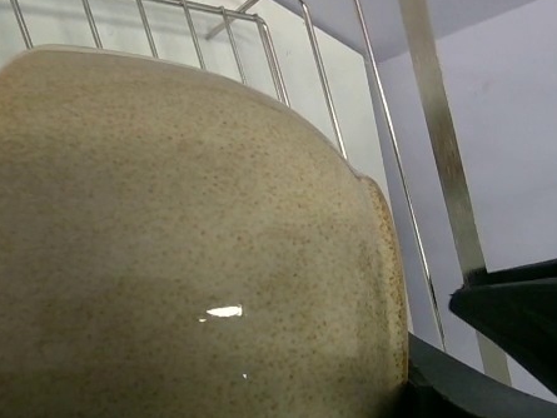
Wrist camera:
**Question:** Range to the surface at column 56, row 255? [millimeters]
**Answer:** 59 mm.

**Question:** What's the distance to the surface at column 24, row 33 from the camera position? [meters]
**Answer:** 0.185 m.

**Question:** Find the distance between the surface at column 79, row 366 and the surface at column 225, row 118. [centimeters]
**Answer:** 4.2 cm.

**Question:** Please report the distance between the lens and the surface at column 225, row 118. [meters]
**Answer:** 0.077 m.

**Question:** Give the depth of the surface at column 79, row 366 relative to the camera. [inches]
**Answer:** 2.3 in.

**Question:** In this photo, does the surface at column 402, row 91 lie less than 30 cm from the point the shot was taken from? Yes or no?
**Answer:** No.

